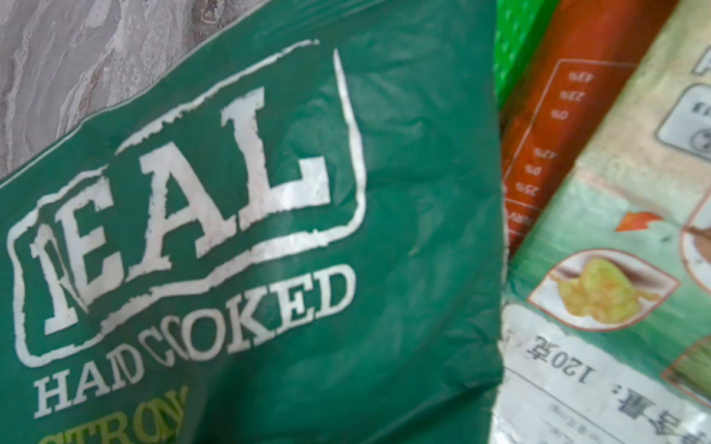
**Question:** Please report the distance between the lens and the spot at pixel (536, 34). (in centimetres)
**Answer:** 16.3 cm

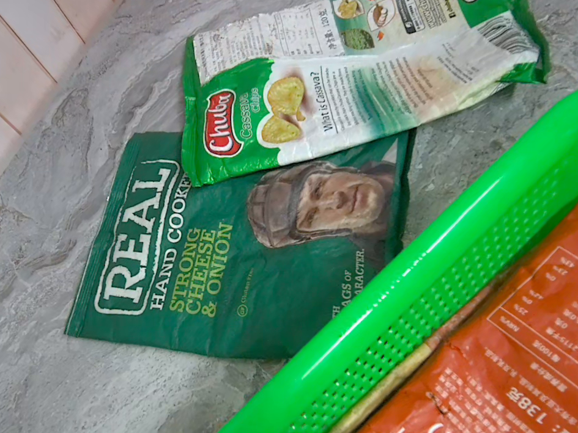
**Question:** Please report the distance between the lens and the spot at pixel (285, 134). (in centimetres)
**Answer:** 34.3 cm

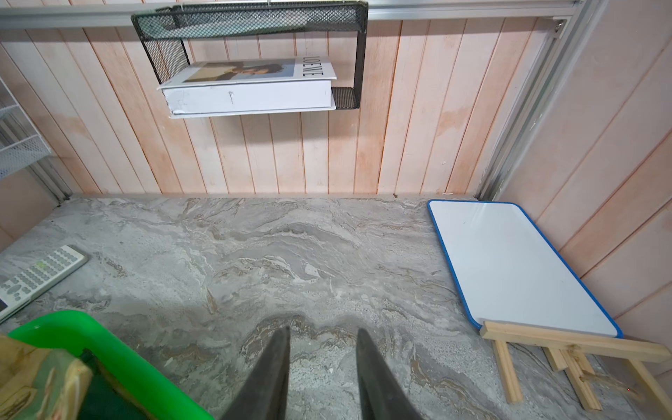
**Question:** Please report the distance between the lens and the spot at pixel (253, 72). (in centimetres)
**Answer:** 40.0 cm

